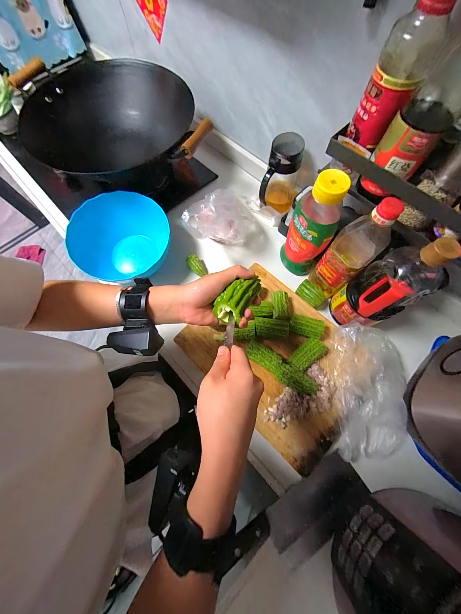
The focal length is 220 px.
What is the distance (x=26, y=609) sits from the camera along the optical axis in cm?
13.1

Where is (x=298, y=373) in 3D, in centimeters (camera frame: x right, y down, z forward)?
(13.3, 12.9, 42.2)

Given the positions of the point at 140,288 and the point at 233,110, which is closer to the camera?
the point at 140,288

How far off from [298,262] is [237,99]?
458mm

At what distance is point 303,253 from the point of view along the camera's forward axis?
0.476m

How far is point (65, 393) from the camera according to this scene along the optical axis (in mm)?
197

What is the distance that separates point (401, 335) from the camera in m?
0.516

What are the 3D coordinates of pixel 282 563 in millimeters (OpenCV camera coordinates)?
(88, 435, 364)

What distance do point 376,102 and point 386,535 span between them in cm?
58.8

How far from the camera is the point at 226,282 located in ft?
0.935

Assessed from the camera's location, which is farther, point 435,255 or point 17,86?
point 17,86

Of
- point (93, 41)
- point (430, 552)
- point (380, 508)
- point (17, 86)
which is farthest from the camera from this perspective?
point (93, 41)

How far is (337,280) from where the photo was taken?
443 millimetres

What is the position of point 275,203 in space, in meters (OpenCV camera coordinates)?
(0.121, -0.280, 0.582)

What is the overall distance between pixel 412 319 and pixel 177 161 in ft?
2.653

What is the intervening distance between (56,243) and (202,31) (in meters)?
1.778

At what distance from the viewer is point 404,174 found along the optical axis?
324mm

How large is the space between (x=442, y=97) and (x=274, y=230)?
0.361 metres

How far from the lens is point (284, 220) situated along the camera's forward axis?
586 mm

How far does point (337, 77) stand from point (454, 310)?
512 millimetres

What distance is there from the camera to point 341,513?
0.376m

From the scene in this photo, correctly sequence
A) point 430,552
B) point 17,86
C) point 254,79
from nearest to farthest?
point 430,552
point 254,79
point 17,86

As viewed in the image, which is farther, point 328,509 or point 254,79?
point 254,79
